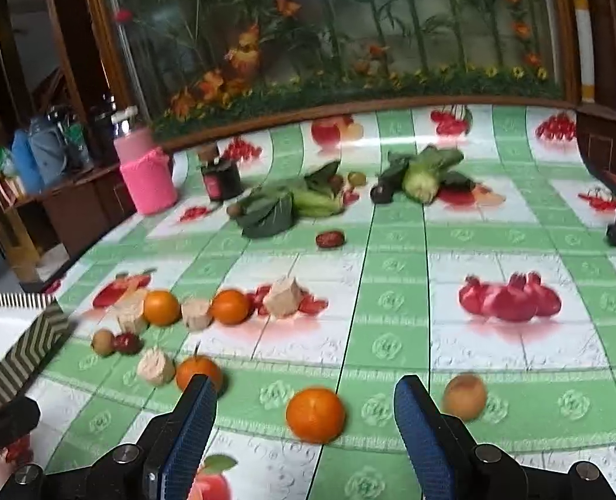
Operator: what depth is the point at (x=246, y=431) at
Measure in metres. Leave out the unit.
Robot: 0.198
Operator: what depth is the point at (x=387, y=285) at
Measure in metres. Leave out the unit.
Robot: 0.296
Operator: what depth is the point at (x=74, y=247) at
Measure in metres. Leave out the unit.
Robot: 1.578
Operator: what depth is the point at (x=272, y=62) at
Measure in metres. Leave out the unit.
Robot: 1.257
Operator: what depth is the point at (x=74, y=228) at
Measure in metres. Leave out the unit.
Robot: 1.508
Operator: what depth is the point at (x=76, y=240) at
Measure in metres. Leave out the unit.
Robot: 1.546
